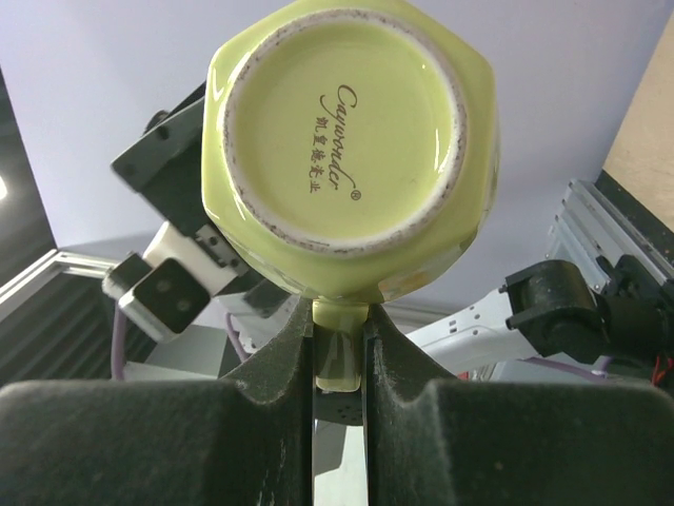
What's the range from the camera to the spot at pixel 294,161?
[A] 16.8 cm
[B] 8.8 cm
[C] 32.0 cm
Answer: B
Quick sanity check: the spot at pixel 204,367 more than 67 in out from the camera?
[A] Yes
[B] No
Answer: A
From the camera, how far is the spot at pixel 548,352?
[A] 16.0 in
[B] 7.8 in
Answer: A
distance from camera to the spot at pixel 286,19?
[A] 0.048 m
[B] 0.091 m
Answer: B
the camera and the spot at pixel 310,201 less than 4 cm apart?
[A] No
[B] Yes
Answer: A
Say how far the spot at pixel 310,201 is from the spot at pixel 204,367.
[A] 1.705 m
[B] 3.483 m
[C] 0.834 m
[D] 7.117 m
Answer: B
